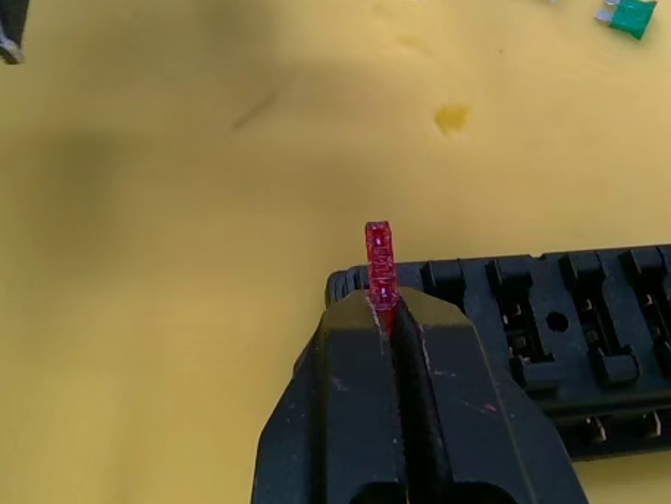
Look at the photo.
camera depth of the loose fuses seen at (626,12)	7.9 inches.
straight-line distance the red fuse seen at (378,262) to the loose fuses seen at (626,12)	6.1 inches.
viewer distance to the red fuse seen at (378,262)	4.3 inches.
